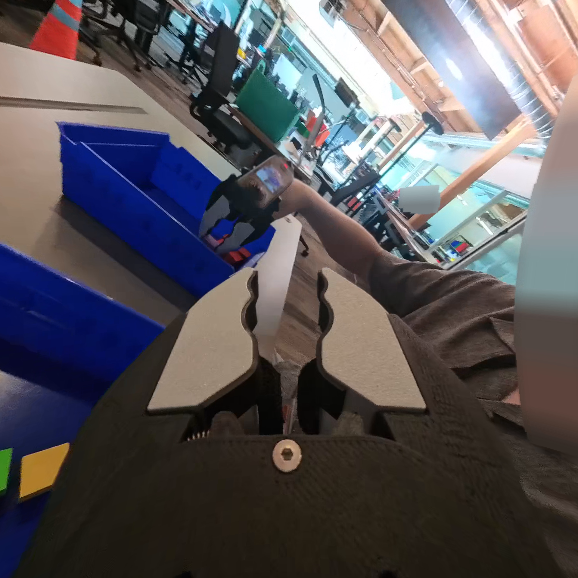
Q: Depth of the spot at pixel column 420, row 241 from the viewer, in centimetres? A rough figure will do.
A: I'd say 302 centimetres.
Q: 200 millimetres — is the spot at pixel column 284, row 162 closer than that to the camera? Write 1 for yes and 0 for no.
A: 0
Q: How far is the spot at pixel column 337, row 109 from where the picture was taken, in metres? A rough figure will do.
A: I'd estimate 4.22 metres.
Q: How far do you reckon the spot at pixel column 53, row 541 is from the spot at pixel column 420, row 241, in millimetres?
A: Roughly 3478 millimetres in a straight line.
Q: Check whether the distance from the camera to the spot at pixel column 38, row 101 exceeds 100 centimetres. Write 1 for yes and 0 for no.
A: 0
